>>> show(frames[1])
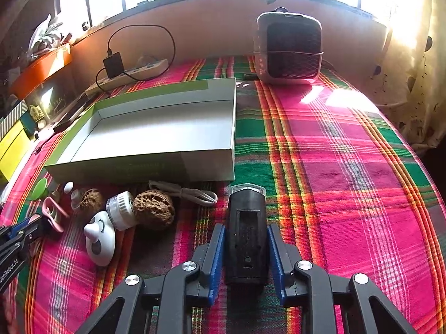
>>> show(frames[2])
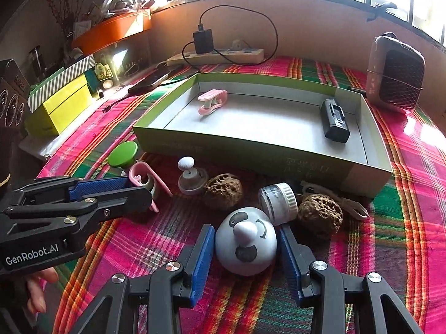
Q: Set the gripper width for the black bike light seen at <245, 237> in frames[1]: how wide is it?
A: Approx. 2.5 centimetres
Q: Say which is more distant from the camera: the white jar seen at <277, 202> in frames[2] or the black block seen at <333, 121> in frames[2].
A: The black block
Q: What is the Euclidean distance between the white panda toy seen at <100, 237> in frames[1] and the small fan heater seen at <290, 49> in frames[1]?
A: Approx. 32.8 centimetres
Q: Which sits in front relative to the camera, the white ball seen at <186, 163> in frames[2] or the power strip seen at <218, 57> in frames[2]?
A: The white ball
